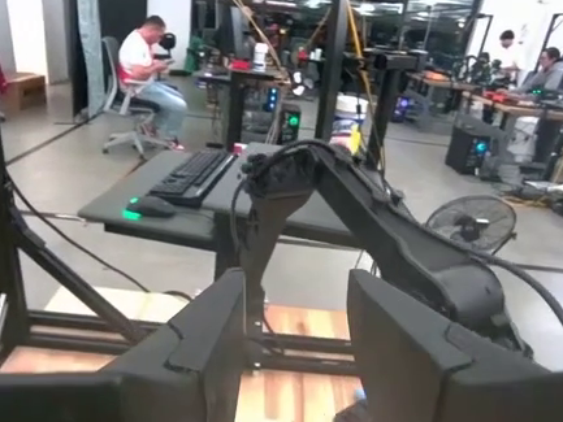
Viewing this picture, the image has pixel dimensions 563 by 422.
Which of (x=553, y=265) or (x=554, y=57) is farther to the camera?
(x=554, y=57)

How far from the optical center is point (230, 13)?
408.3cm

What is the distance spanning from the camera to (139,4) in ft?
16.436

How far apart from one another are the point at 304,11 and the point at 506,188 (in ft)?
9.647

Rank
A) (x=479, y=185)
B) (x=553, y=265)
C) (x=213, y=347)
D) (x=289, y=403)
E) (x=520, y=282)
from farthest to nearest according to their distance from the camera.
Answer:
(x=479, y=185) → (x=553, y=265) → (x=520, y=282) → (x=289, y=403) → (x=213, y=347)

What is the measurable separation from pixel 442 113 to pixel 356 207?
6720 millimetres

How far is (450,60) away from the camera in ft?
18.284

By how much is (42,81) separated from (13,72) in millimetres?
340

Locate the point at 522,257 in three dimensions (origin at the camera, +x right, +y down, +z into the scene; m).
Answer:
(1.842, 0.361, 3.306)

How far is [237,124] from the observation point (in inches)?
154.21

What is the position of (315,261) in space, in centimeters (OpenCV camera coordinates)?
(22.1, 33.8, 281.3)

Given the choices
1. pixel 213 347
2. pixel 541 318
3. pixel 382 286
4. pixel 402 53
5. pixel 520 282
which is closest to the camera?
pixel 213 347

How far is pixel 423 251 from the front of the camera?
13.71 inches

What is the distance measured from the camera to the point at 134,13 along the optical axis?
5039 millimetres

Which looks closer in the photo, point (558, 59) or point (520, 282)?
point (520, 282)

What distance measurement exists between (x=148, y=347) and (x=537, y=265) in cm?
369.8

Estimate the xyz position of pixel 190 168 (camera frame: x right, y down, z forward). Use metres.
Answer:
(-0.291, -0.136, 1.329)

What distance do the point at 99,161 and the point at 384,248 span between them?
420.8 cm

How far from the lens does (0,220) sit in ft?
1.967

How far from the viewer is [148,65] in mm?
3905

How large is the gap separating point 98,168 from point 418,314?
168.17 inches

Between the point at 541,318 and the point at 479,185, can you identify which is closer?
the point at 541,318

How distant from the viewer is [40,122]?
5.067 meters
